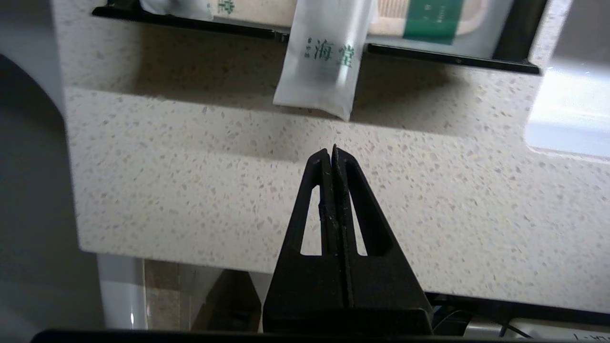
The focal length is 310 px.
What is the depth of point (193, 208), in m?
0.23
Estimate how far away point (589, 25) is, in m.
0.19
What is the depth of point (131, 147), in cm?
21.9
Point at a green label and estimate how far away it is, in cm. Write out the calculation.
Position in the image: (432, 15)
Edges: (407, 15), (458, 22)
Size in pixels = √((458 - 407)² + (22 - 15)²) = 51 px
Actual size ≈ 2.8 cm
Distance = focal length · actual size / size in pixels = 310 · 2.8 / 51 = 17.0 cm
